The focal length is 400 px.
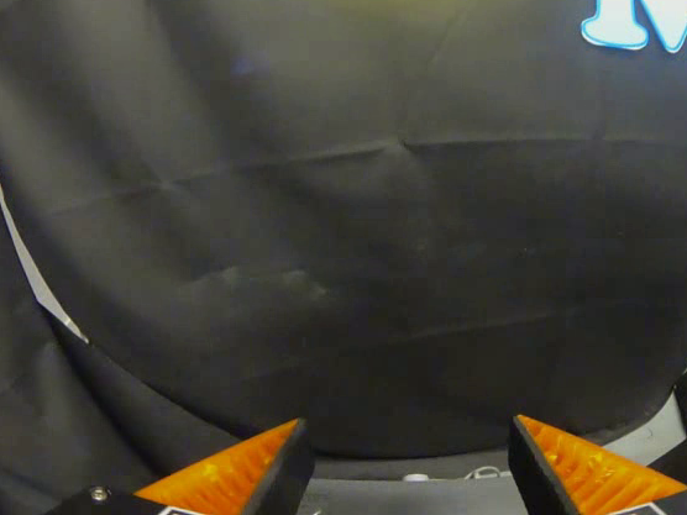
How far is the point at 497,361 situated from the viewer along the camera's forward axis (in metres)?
0.701

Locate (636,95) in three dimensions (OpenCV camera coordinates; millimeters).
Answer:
(429, -293, 448)

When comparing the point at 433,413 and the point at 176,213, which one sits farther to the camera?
the point at 433,413

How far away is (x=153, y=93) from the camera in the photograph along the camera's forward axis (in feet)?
1.389

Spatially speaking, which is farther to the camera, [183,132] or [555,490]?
[183,132]

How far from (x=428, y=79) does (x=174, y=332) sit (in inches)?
21.23

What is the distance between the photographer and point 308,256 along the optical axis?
1.880 feet

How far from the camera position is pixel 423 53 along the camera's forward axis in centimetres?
46.2

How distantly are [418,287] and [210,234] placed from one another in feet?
1.053

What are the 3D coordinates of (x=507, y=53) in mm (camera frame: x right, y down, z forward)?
(208, -324, 453)

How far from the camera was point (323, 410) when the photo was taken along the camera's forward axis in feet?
2.330

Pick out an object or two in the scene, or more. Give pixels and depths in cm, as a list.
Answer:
- black cloth wall [408, 211]: 56.3 cm

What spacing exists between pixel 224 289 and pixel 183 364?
6.58 inches

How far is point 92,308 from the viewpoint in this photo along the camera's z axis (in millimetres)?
507

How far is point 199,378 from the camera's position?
0.608 meters

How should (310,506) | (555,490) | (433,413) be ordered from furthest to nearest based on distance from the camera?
(433,413) → (310,506) → (555,490)

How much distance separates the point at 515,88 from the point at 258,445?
55.6cm

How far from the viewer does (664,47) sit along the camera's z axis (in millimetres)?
391
